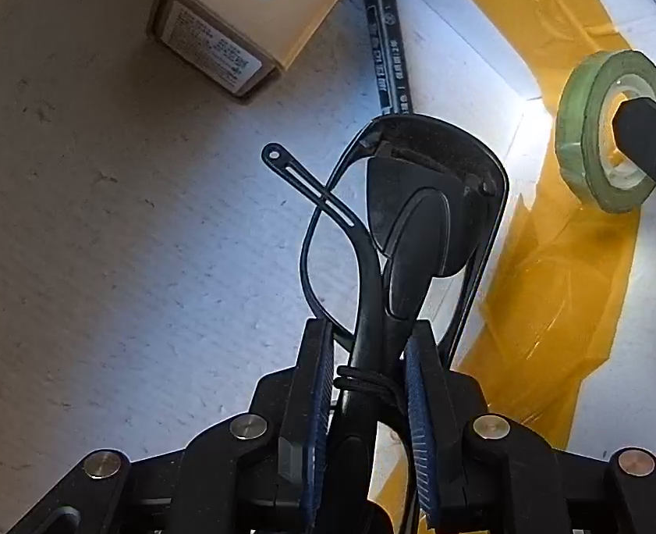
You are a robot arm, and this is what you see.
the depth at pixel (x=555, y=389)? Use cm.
14.8cm.
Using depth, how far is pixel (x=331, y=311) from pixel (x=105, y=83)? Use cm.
12.3cm.
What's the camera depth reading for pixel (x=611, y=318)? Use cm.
14.2cm.
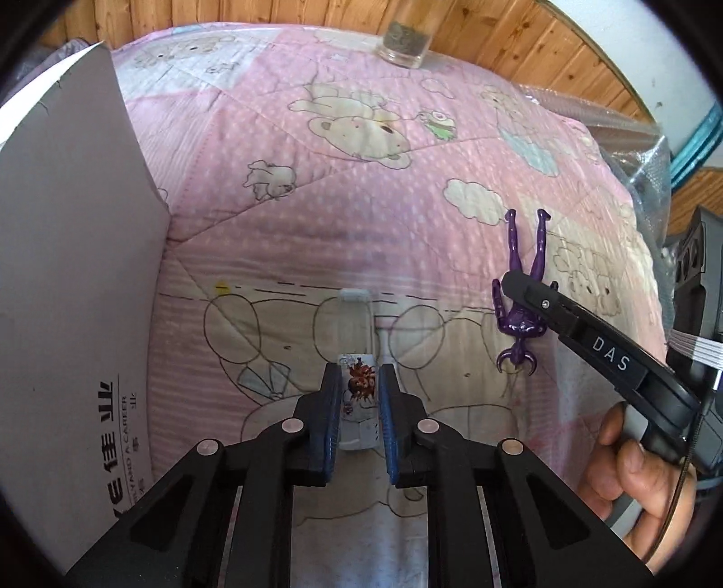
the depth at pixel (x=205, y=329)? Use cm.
12.7cm.
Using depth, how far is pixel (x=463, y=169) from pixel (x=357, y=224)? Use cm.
12.5cm.
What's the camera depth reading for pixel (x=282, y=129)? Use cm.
18.2cm.
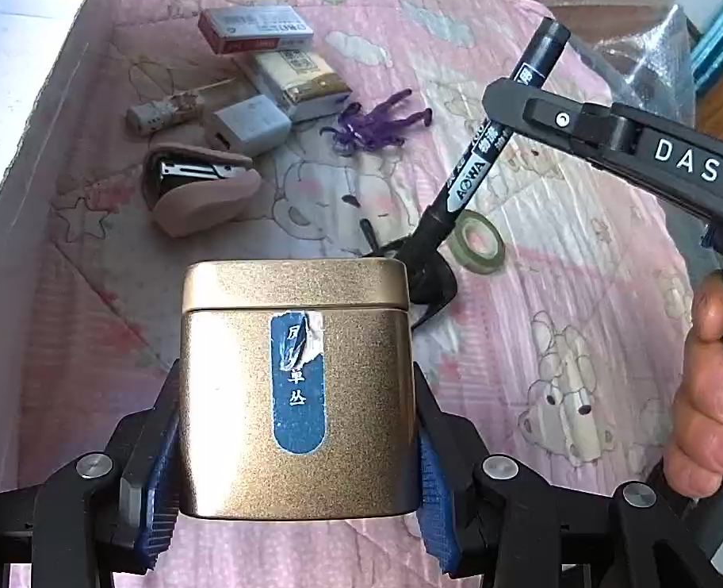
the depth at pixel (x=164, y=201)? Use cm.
21.4cm.
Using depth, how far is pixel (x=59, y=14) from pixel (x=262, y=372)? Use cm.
30.9cm.
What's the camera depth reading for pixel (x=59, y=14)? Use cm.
24.2cm.
